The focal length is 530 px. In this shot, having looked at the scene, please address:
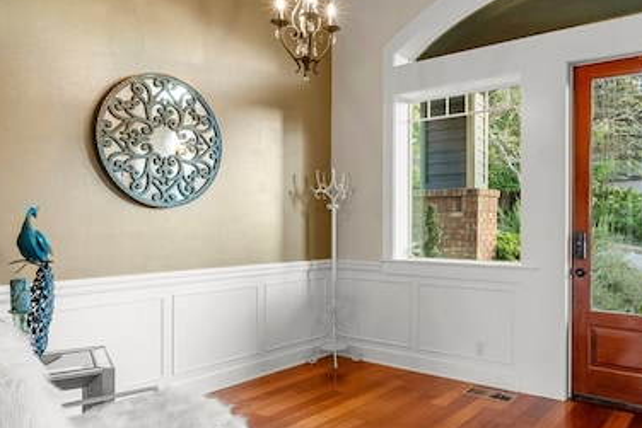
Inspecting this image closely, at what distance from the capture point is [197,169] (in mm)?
3994

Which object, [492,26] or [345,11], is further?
[345,11]

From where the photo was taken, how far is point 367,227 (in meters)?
4.86

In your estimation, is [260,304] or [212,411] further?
[260,304]

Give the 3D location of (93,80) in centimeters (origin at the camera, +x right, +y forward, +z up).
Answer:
(-141, 357, 84)

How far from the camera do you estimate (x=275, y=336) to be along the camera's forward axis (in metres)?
4.57

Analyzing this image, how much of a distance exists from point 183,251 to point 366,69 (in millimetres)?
2337

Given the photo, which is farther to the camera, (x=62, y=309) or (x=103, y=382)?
(x=62, y=309)

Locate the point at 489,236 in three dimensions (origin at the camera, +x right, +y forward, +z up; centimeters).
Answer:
(140, 420, -18)

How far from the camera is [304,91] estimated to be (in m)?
4.90

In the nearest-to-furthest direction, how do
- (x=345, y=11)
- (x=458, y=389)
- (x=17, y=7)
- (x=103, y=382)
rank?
(x=103, y=382) → (x=17, y=7) → (x=458, y=389) → (x=345, y=11)

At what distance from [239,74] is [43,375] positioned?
3.01 metres

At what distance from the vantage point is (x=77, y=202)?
348 cm

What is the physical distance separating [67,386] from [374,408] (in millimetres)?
1886

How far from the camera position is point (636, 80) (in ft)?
11.2

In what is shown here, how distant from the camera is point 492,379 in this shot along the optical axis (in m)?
3.93

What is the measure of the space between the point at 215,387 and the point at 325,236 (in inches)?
66.7

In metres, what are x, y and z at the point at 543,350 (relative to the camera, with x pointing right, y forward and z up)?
(1.64, 3.67, -1.01)

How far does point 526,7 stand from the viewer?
399 centimetres

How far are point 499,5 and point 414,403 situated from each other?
3.18 meters

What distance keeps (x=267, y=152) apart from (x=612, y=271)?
286 cm

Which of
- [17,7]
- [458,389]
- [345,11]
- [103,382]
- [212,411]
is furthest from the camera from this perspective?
[345,11]

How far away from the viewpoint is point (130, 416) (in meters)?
2.41
